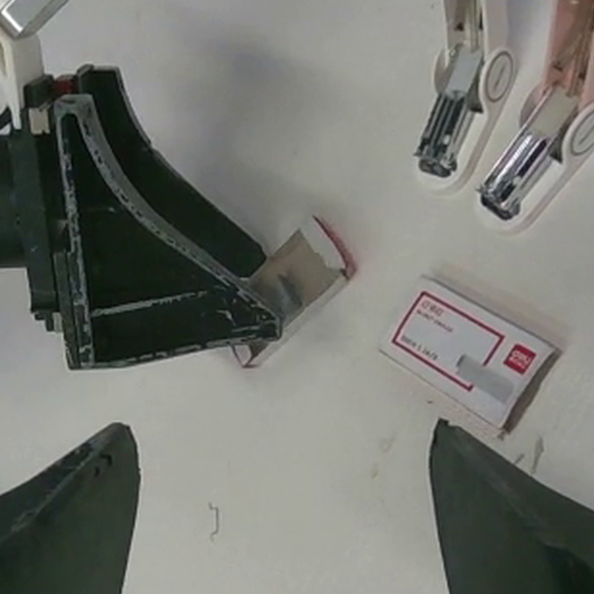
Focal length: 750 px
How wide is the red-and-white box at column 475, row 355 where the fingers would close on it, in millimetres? 38
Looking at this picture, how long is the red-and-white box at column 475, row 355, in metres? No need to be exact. 0.06
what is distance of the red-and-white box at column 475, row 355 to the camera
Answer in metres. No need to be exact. 0.31
